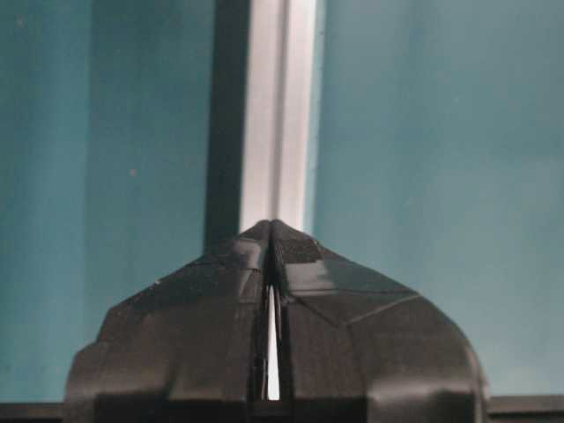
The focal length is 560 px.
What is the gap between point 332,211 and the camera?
0.330 metres

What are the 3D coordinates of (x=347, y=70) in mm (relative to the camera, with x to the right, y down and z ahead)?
(44, -79, 322)

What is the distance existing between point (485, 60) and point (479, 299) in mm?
140

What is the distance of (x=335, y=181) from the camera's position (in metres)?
0.329

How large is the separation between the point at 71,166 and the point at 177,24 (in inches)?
3.96

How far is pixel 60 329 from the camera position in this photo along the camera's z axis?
1.073 ft

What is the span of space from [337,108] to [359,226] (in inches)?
2.76

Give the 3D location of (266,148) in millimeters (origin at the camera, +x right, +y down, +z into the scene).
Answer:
(-3, -30, 285)

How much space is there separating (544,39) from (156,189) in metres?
0.242

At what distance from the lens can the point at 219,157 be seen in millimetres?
328

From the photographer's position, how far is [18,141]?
31.5 cm

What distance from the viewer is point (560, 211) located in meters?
0.330

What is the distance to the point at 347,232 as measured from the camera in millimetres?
330

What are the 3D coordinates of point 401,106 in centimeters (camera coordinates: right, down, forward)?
(7.5, -5.9, 32.4)

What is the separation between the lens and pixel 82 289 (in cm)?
32.5

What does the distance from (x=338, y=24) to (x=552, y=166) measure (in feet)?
0.493

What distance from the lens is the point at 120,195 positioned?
0.325 meters
